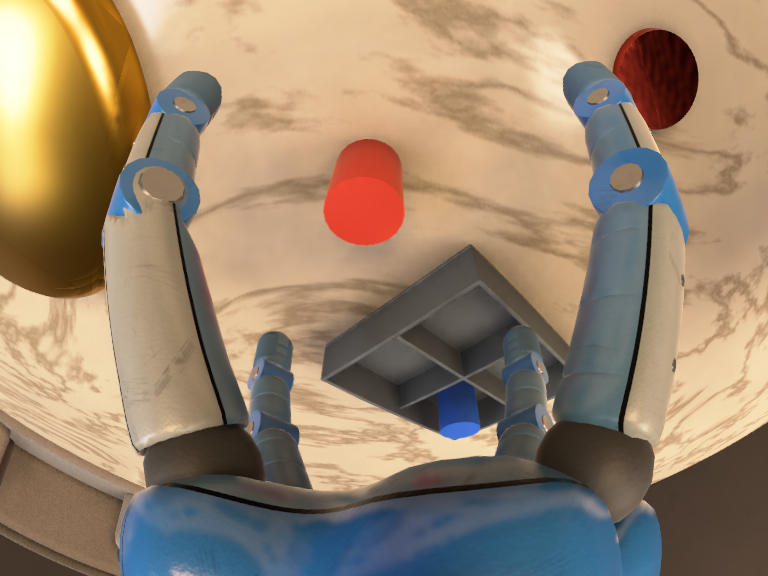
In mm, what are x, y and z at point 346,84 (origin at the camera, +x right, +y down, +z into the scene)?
(-16, -88, 143)

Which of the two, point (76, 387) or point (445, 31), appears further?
point (76, 387)

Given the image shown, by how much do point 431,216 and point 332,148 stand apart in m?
0.062

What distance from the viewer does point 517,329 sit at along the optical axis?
6.76 inches

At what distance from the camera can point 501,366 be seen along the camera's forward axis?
0.918 feet

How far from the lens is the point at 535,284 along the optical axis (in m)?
0.222

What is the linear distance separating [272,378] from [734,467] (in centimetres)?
217.4

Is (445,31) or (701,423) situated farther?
(701,423)

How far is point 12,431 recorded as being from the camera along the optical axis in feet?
3.283

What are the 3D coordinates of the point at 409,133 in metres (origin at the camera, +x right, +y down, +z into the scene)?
(0.012, -0.070, 0.159)

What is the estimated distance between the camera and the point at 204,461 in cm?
4.1

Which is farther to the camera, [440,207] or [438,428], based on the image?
[438,428]

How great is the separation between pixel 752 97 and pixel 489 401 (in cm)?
30.8

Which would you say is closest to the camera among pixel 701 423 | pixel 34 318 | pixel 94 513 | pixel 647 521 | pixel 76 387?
pixel 647 521

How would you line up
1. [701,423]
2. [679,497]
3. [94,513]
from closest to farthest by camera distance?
[701,423] → [679,497] → [94,513]

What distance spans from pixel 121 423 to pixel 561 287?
57.1 cm

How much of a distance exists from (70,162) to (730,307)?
496 mm

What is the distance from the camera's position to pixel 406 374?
0.287m

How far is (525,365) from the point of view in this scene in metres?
0.152

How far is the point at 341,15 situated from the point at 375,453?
42.7 centimetres

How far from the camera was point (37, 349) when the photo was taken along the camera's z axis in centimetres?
30.5

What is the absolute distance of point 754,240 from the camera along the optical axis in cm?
18.5

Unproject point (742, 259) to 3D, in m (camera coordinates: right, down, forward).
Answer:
(0.288, -0.023, 0.199)
